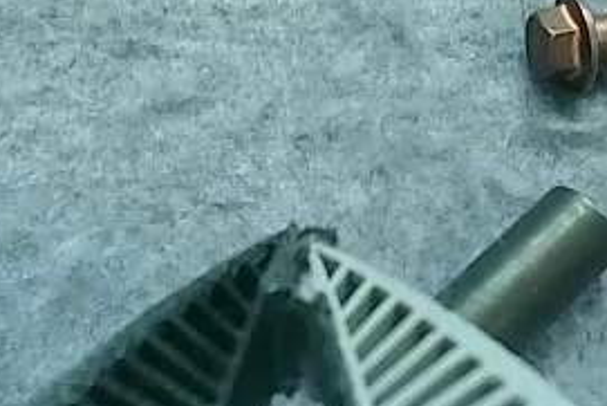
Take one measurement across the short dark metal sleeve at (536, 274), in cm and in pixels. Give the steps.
True size ≈ 1.6 cm
Opposite edges: (502, 236), (564, 304)
Apparent size = √((564 − 502)² + (304 − 236)²) = 92 px
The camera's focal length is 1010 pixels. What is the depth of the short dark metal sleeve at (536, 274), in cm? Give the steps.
Distance from the camera = focal length × true size ÷ apparent size = 1010 × 1.6 ÷ 92 = 17.6 cm
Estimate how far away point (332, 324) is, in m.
0.11
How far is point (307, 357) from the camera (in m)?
0.12
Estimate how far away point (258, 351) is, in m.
0.11
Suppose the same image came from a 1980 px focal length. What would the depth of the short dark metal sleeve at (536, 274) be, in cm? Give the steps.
Distance from the camera = focal length × true size ÷ apparent size = 1980 × 1.6 ÷ 92 = 34.4 cm
